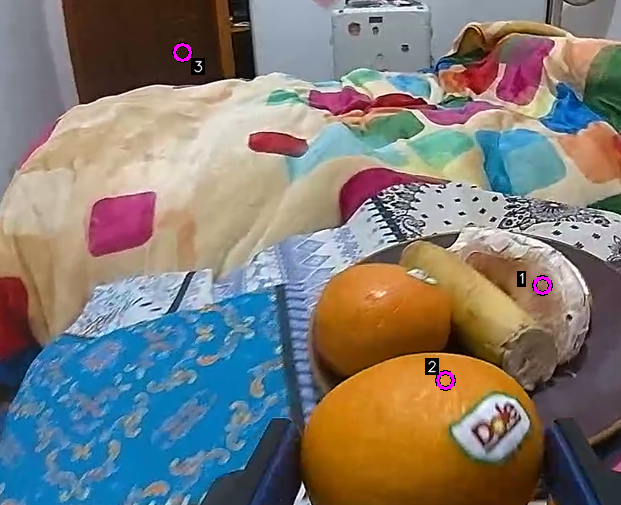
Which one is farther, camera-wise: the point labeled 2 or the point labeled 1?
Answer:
the point labeled 1
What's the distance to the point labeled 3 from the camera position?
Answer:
2.415 m
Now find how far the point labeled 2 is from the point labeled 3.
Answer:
2.680 m
